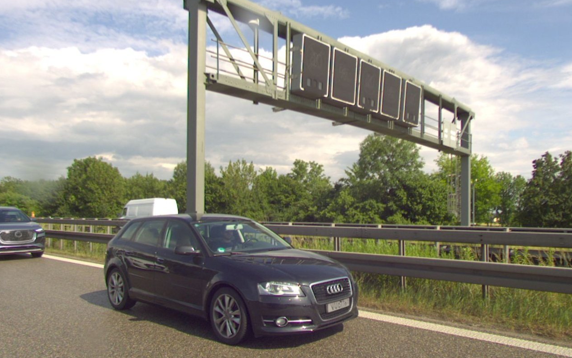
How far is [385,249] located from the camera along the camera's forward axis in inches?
330

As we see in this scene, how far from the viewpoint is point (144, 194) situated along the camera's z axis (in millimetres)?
64071

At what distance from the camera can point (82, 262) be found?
1300 cm

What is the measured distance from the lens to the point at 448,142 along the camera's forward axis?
2464 centimetres

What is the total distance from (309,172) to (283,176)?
9616 mm

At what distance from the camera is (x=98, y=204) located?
2941 inches

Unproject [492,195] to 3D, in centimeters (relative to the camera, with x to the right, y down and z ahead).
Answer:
(1964, 148, 4264)

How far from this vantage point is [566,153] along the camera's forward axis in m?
39.1

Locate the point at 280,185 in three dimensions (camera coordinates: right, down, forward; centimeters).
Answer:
(-65, 69, 5031)

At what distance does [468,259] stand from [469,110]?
892 inches

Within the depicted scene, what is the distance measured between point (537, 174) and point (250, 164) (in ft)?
94.8

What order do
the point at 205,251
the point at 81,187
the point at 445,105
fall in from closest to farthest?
1. the point at 205,251
2. the point at 445,105
3. the point at 81,187

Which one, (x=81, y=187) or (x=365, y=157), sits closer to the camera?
(x=365, y=157)

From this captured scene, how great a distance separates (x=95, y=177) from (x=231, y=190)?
30981 mm

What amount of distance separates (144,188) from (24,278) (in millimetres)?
56187

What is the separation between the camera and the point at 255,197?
52.7 m

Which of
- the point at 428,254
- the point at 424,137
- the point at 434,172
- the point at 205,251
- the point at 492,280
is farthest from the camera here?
the point at 434,172

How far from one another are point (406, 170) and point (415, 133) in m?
16.6

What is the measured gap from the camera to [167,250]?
221 inches

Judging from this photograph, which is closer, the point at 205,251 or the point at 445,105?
the point at 205,251

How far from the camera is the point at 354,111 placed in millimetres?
18253

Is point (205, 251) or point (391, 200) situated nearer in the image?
point (205, 251)

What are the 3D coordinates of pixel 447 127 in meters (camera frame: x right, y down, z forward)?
(8.71, -2.68, 24.41)
